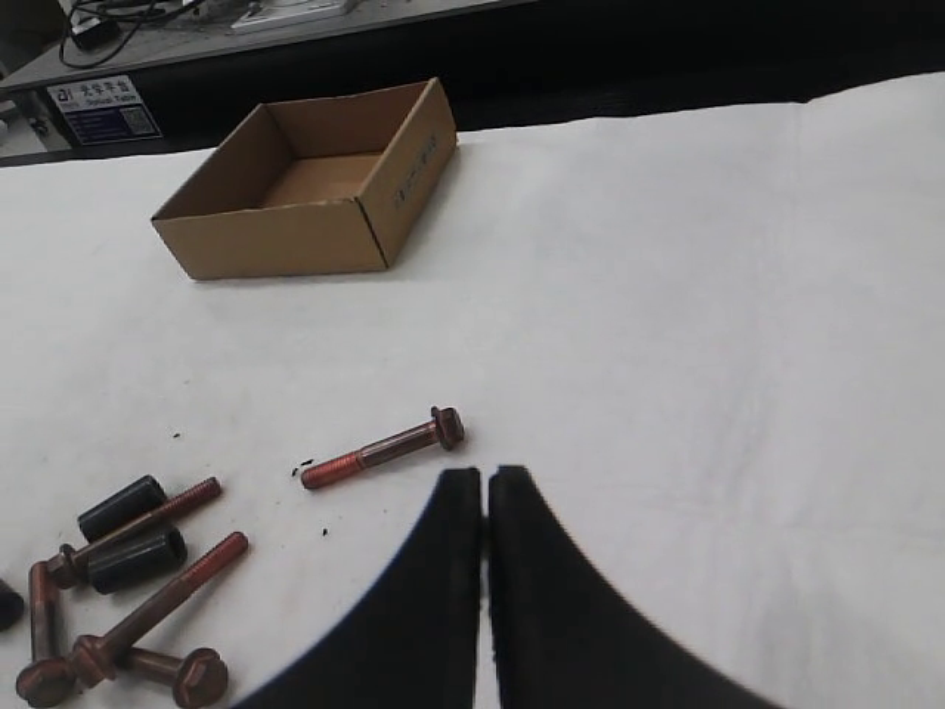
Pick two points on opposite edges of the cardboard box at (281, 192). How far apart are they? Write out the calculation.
Actual size: about 18.4 cm
Opposite edges: (158, 211), (442, 169)
Size in pixels = sqrt((442 - 158)^2 + (211 - 169)^2) = 287 px
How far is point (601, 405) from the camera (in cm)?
31.4
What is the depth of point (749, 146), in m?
0.438
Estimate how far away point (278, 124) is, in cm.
55.8
